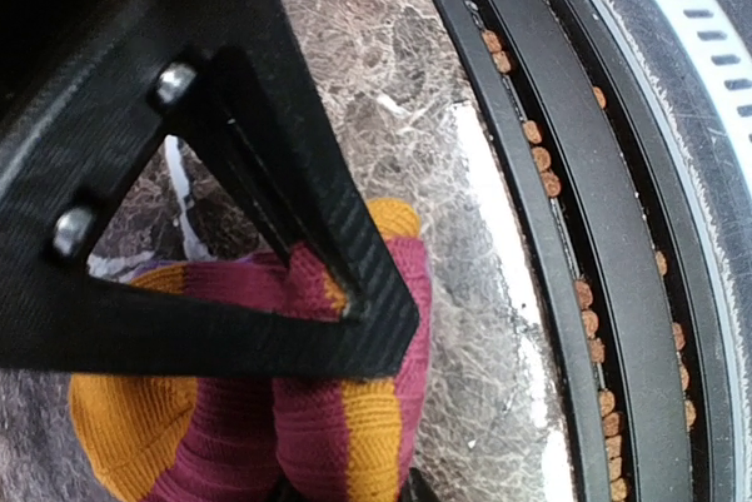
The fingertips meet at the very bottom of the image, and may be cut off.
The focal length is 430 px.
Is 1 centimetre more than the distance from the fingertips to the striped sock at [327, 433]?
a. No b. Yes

a

